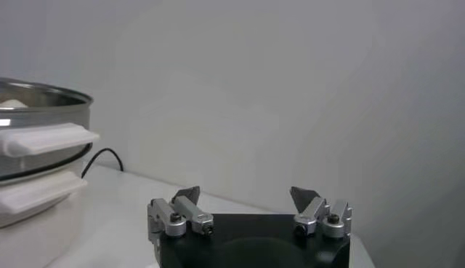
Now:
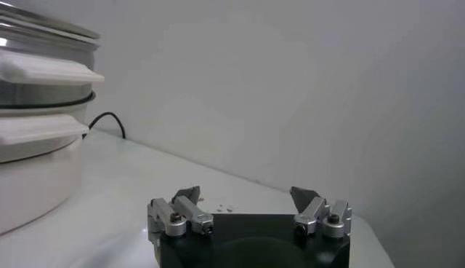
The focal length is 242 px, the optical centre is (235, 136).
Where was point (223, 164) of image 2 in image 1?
[219, 189]
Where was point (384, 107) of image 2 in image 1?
[366, 128]
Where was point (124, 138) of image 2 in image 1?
[122, 170]
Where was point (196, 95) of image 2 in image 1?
[188, 126]
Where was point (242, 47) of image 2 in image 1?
[228, 80]
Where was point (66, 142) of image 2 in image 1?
[67, 193]
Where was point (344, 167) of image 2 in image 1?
[334, 186]
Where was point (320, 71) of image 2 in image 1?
[303, 98]
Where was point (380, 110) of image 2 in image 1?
[362, 131]
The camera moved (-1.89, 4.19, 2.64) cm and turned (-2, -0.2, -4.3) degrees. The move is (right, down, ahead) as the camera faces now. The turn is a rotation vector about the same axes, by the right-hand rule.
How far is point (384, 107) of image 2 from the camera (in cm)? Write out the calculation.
Match in image 1: (366, 128)
Lens distortion: small
Corrected for the turn = (366, 128) rotated by (2, 0.2, 4.3) degrees = (368, 129)
Shift in y = 129 - 107 = 22 px
Pixels from centre = 129 - 136 = -7 px
Depth = (focal length × move down - pixels from centre × move ahead) / shift = (242 × 4.19 - (-7) × 2.64) / 22 = (1013.98 - (-18.48)) / 22 = 1032.46 / 22 = 46.9 cm
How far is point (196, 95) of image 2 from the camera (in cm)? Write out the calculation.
Match in image 1: (188, 126)
Lens distortion: small
Corrected for the turn = (188, 126) rotated by (2, 0.2, 4.3) degrees = (190, 114)
Shift in y = 114 - 95 = 19 px
Pixels from centre = 114 - 136 = -22 px
Depth = (focal length × move down - pixels from centre × move ahead) / shift = (242 × 4.19 - (-22) × 2.64) / 19 = (1013.98 - (-58.08)) / 19 = 1072.06 / 19 = 56.4 cm
